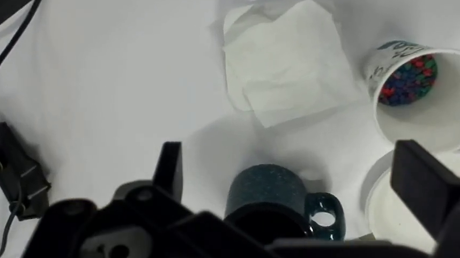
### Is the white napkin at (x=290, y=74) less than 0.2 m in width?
Yes

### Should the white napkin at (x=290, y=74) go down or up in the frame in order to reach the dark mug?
Down

